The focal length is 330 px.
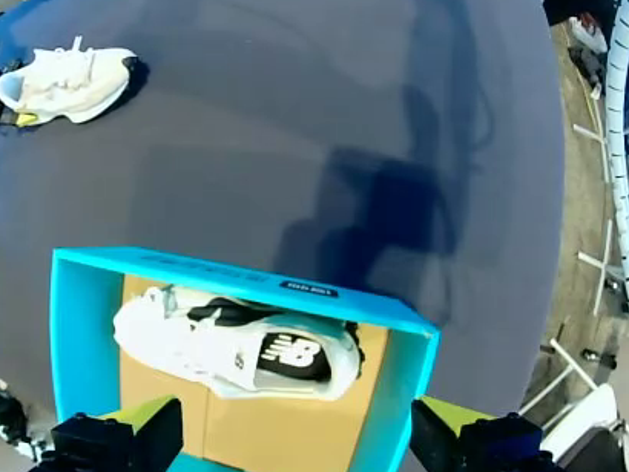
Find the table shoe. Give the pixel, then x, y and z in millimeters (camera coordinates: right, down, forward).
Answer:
(63, 81), at (-351, -240, 325)

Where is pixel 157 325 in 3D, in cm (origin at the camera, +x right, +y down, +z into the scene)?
(-16.6, 9.1, 30.5)

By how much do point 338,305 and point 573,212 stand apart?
4.816 feet

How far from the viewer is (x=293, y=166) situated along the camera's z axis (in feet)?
1.278

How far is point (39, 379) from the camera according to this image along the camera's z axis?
391mm

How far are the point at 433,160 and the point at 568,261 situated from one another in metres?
1.250

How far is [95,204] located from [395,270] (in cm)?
42.5

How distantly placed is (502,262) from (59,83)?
0.665 metres

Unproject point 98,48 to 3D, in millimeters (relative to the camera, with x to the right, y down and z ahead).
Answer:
(-370, -354, 413)

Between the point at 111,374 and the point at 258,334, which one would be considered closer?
the point at 258,334

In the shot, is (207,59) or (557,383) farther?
(557,383)

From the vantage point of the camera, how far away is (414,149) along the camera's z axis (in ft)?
1.266

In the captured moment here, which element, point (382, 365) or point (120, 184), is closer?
point (382, 365)

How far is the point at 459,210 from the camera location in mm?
380

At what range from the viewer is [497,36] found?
39.1cm

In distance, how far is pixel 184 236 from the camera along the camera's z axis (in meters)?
0.390

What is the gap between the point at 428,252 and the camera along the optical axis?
14.92 inches

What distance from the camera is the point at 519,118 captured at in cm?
38.4
